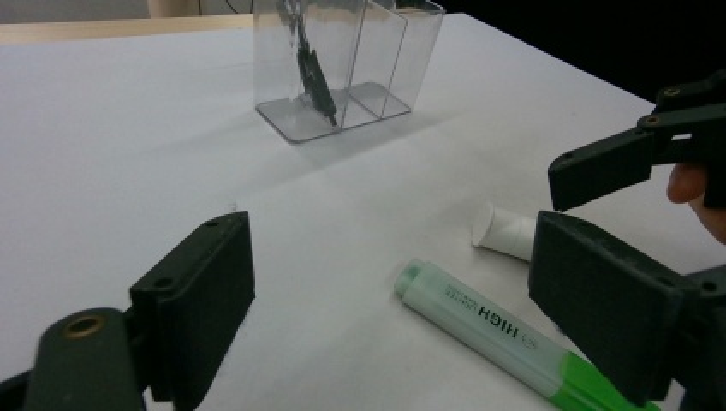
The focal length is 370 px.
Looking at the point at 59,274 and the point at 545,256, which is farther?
the point at 59,274

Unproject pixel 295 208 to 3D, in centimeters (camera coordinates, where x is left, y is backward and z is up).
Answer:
(3.9, -21.7, -0.1)

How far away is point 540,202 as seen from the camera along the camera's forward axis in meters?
0.27

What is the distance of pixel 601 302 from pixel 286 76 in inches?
8.40

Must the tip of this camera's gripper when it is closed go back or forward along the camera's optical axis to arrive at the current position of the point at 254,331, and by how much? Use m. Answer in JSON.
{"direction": "forward", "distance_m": 0.044}

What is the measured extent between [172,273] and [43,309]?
125 mm

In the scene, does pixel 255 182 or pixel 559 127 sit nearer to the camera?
pixel 255 182

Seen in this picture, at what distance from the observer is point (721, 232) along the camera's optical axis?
0.16 m

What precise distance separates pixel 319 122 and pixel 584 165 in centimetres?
16.9

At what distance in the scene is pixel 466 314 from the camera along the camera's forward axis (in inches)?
6.66

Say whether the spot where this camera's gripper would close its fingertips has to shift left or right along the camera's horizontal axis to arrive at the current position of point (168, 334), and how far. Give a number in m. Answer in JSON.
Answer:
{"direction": "left", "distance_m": 0.043}

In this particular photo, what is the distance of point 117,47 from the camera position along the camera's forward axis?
1.039 feet

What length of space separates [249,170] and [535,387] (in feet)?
0.63

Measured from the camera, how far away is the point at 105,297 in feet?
0.51

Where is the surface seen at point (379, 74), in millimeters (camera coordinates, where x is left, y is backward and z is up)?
(-12, -269, 95)

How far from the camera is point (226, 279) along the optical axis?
80mm

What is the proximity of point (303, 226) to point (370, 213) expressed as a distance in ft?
0.14

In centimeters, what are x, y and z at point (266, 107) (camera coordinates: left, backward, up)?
(7.0, -27.0, 7.2)

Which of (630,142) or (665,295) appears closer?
(665,295)

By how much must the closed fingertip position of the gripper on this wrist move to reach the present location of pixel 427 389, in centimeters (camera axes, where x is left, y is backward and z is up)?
(-1.7, -4.1, -6.9)

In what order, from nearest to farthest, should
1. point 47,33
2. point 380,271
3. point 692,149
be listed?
point 692,149 → point 380,271 → point 47,33

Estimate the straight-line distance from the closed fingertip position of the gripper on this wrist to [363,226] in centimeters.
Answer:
10.3

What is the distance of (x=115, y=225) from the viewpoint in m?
0.18

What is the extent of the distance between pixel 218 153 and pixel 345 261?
0.373 feet

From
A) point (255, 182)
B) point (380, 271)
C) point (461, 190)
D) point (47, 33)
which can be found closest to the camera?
point (380, 271)

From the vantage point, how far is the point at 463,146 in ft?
1.00

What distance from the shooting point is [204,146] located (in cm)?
24.2
